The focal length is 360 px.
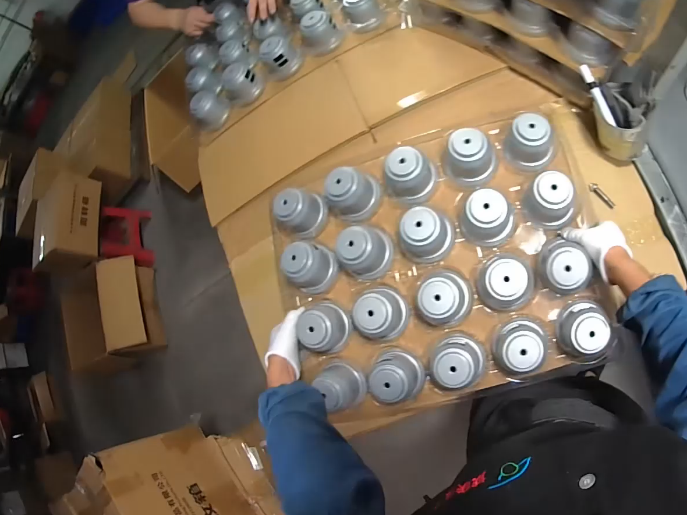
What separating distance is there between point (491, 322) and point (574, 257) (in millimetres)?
173

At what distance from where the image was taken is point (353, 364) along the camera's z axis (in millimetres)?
609

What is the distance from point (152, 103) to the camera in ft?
4.849

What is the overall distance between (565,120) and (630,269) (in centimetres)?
30.9

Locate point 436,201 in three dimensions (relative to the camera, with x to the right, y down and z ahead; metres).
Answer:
(0.153, -0.094, 0.582)

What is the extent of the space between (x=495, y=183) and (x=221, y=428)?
165.2 centimetres

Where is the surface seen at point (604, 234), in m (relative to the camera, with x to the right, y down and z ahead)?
(0.359, -0.038, 0.402)

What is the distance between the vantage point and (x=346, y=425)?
606 mm

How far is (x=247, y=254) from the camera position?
71.8 centimetres

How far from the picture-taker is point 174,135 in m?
1.468

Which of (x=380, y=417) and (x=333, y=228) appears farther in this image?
(x=333, y=228)

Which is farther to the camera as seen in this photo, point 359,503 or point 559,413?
point 559,413

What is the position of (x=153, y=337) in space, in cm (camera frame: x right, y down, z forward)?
(-107.2, 41.5, 175.4)

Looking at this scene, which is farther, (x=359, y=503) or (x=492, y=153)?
(x=492, y=153)

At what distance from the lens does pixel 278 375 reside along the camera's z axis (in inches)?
20.58

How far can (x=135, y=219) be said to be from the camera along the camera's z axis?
189.5 cm

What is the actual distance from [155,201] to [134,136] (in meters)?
0.496

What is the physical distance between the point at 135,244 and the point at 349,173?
184.2cm

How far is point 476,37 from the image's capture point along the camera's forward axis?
0.561 meters

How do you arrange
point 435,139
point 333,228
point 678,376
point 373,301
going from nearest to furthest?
point 678,376 < point 373,301 < point 435,139 < point 333,228

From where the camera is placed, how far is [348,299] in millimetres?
628

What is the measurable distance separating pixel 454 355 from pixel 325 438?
0.216 metres

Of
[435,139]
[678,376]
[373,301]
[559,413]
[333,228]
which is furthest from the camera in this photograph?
[333,228]
